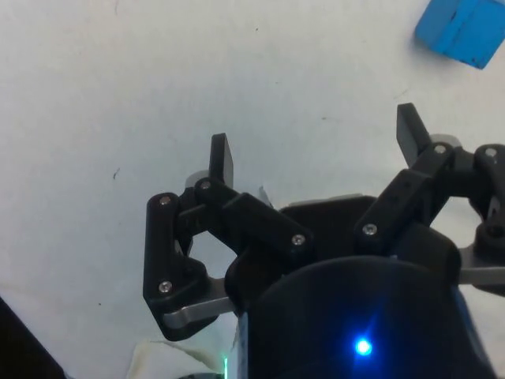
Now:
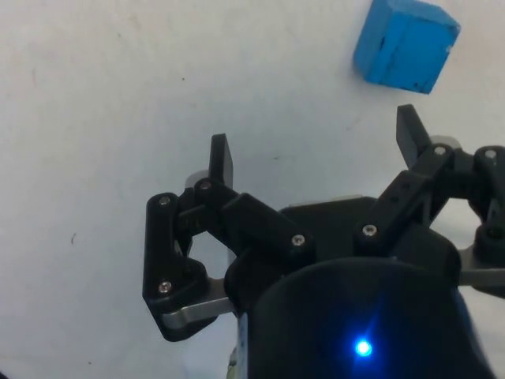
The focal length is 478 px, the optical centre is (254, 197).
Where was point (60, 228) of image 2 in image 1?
[104, 162]
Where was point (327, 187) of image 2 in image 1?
[363, 153]
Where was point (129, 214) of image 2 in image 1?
[174, 156]
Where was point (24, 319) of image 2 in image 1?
[45, 251]
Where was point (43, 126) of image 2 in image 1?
[113, 57]
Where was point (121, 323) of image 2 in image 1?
[141, 266]
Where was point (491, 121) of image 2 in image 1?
out of view
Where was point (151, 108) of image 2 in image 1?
[219, 54]
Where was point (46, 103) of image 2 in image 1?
[122, 34]
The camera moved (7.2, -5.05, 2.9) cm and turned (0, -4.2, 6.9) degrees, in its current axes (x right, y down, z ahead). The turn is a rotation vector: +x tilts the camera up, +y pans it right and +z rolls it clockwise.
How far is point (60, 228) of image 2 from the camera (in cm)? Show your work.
Same point in image 1: (104, 162)
Lens distortion: small
With the camera's turn undone = (104, 162) rotated by (0, 4.2, -6.9) degrees = (139, 179)
Shift in x = 139 − 60 = 79 px
Pixels from centre = 139 − 254 = -115 px
Depth = (focal length × move right − pixels from centre × move ahead) ÷ shift = (478 × 7.2 − (-115) × 2.9) ÷ 79 = (3441.6 − (-333.5)) ÷ 79 = 3775.1 ÷ 79 = 47.8 cm
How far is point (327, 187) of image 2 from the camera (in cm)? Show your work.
Same point in image 1: (363, 153)
Lens distortion: small
With the camera's turn undone = (363, 153) rotated by (0, 4.2, -6.9) degrees = (394, 137)
Shift in x = 394 − 327 = 67 px
Pixels from centre = 394 − 254 = 140 px
Depth = (focal length × move right − pixels from centre × move ahead) ÷ shift = (478 × 7.2 − 140 × 2.9) ÷ 67 = (3441.6 − 406) ÷ 67 = 3035.6 ÷ 67 = 45.3 cm
